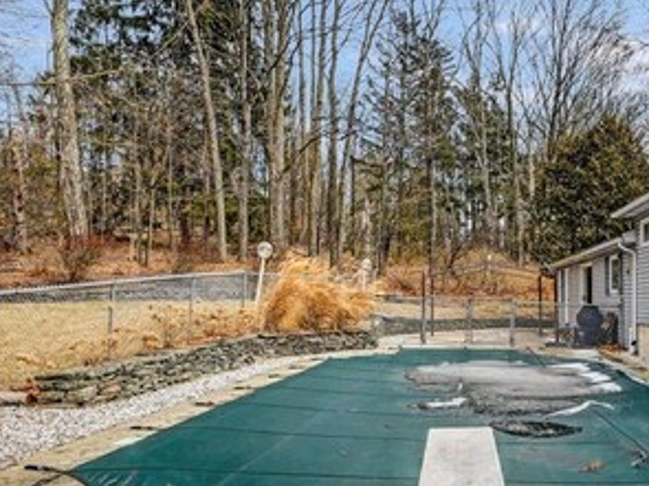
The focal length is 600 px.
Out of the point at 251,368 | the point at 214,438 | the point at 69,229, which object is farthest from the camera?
the point at 69,229

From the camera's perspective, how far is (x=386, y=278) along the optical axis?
72.4 feet

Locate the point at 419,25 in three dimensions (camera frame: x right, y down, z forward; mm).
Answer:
(3943, -8596, 24384)

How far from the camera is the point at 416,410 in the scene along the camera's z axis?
5.47 m

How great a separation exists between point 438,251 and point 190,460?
75.3ft

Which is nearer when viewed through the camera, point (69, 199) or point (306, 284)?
point (306, 284)

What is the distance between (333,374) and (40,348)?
4.40 metres

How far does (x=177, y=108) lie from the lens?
2030 cm

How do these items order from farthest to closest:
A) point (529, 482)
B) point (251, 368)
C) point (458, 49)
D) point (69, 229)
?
point (458, 49) → point (69, 229) → point (251, 368) → point (529, 482)

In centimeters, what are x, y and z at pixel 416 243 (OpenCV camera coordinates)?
(428, 3, 2674)

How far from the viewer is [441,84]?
25.7 m

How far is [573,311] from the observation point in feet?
51.1

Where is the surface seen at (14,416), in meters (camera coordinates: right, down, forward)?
(-2.66, 1.56, 5.82)

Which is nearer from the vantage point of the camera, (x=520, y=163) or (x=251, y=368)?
(x=251, y=368)

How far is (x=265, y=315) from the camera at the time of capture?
10693mm

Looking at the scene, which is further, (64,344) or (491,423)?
(64,344)

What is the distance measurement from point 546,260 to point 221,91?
12.1m

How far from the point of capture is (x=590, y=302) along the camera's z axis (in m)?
14.8

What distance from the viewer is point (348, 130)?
68.7ft

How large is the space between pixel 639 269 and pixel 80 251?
11.7m

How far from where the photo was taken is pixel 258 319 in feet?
34.9

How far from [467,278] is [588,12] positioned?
467 inches

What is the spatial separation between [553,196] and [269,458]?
15754 mm
